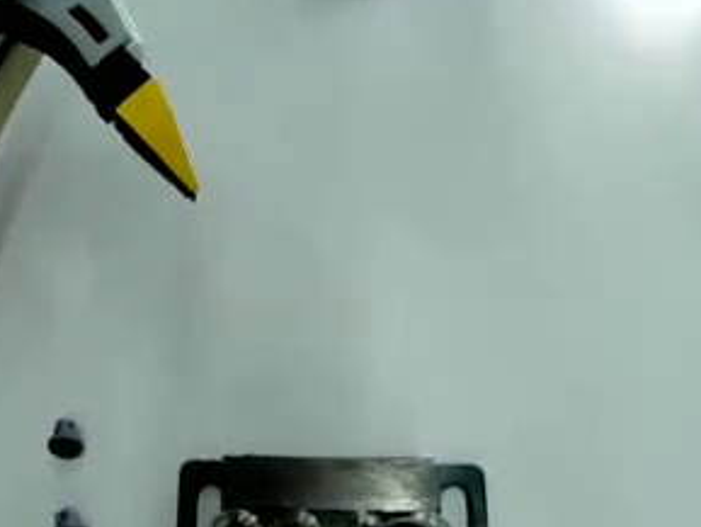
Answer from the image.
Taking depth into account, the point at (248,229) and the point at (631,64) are 352 millimeters apart.
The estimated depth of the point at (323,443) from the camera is 223 millimeters.
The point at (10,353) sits 240 millimeters from the camera.
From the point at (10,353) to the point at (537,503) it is 286 millimeters.
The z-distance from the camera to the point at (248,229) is 280 millimeters.
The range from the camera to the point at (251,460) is 179 millimeters.
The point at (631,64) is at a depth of 379 millimeters.
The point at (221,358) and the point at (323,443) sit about 65 millimeters from each other.
